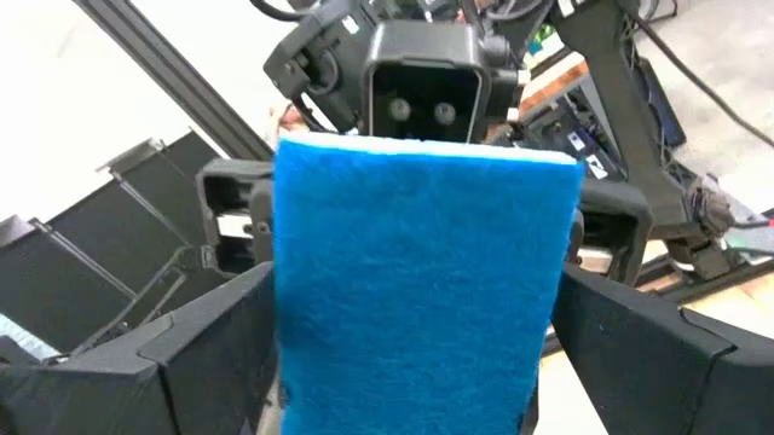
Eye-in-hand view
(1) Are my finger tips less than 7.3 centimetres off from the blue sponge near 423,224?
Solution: yep
